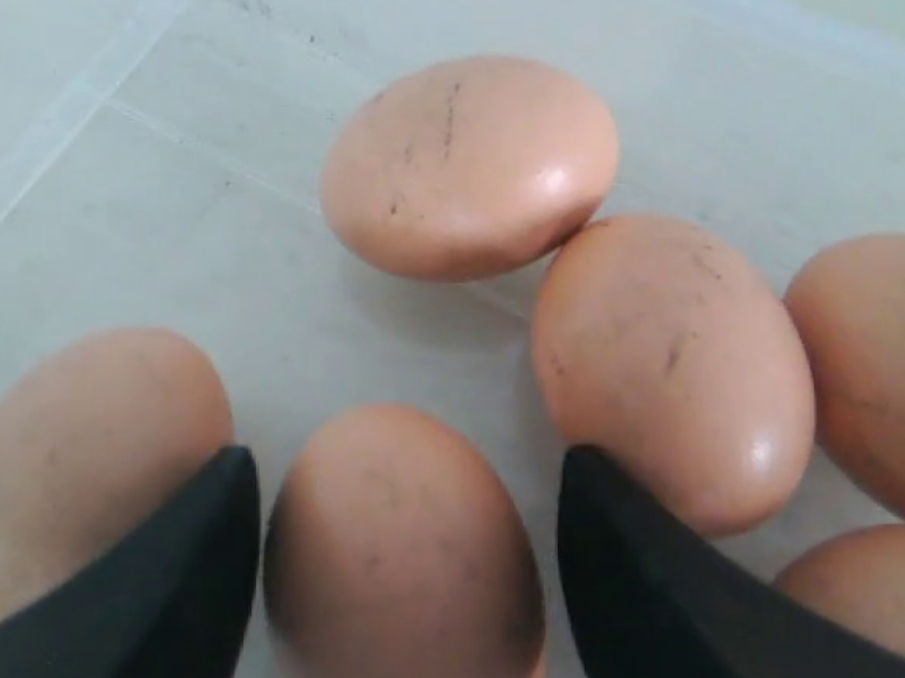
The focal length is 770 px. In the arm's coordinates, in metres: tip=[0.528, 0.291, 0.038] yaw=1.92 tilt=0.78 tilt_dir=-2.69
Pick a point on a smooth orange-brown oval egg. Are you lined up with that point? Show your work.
Smooth orange-brown oval egg: at (857, 297)
Going straight down, the gripper lands at: (416, 495)
Error right in the picture ≈ 0.069 m
Error up in the picture ≈ 0.030 m
Picture right, in the arm's axes = (cos(yaw), sin(yaw)) = (cos(1.92), sin(1.92)) = (-0.342, 0.940)
Picture up, in the arm's axes = (-sin(yaw), cos(yaw)) = (-0.940, -0.342)
Move = error right × picture right + error up × picture up = 0.069 × (-0.342, 0.940) + 0.030 × (-0.940, -0.342) = (-0.052, 0.055) m
Goal = tip + move = (0.528, 0.291) + (-0.052, 0.055) = (0.476, 0.346) m
Length of the move = √((-0.052)² + 0.055²) = 0.076 m
Lined up (within 0.02 m)? 0.076 ≥ 0.02, so no
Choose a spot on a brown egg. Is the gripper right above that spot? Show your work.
Brown egg: at (476, 164)
Going straight down, the gripper lands at: (416, 495)
Error right in the picture ≈ 0.011 m
Error up in the picture ≈ 0.053 m
Picture right, in the arm's axes = (cos(yaw), sin(yaw)) = (cos(1.92), sin(1.92)) = (-0.342, 0.940)
Picture up, in the arm's axes = (-sin(yaw), cos(yaw)) = (-0.940, -0.342)
Move = error right × picture right + error up × picture up = 0.011 × (-0.342, 0.940) + 0.053 × (-0.940, -0.342) = (-0.054, -0.008) m
Goal = tip + move = (0.528, 0.291) + (-0.054, -0.008) = (0.474, 0.283) m
Length of the move = √((-0.054)² + (-0.008)²) = 0.055 m
Lined up (within 0.02 m)? 0.055 ≥ 0.02, so no
